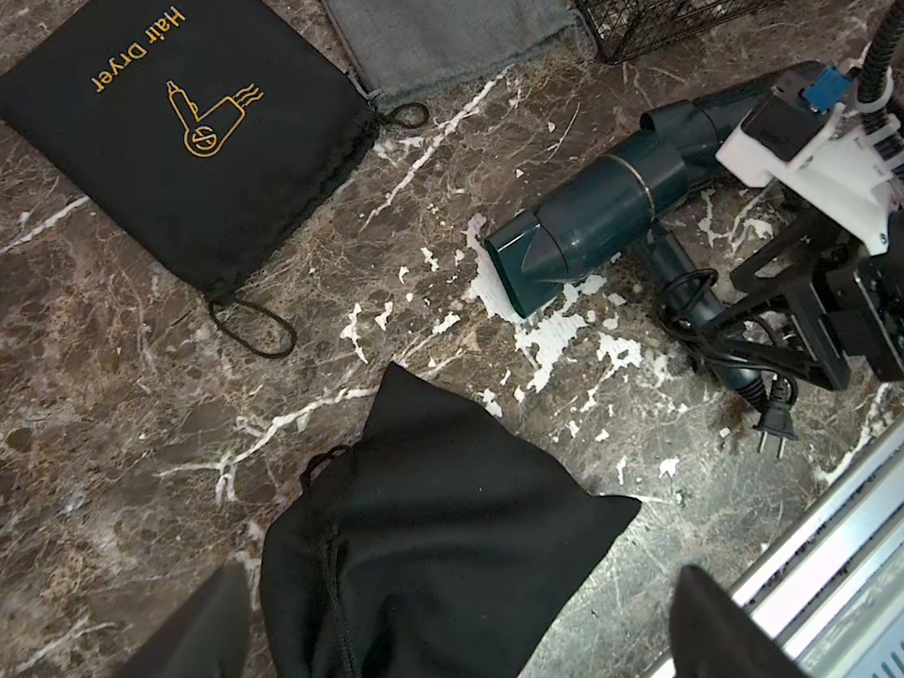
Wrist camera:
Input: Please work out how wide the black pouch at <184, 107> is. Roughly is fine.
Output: 24cm
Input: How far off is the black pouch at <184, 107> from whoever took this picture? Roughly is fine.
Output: 43cm
